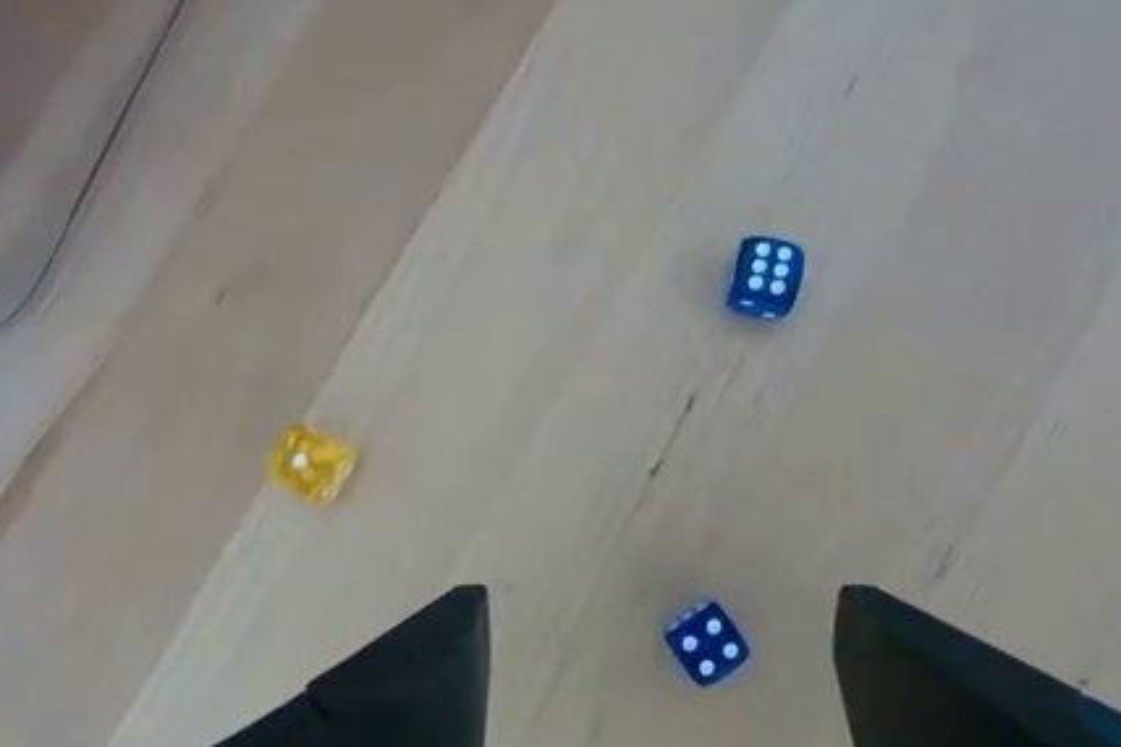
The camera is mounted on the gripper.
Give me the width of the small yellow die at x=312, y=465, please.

1.7 centimetres

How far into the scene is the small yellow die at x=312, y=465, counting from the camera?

18.4 centimetres

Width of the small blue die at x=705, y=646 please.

1.4 centimetres

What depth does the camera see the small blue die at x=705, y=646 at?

17.6 centimetres

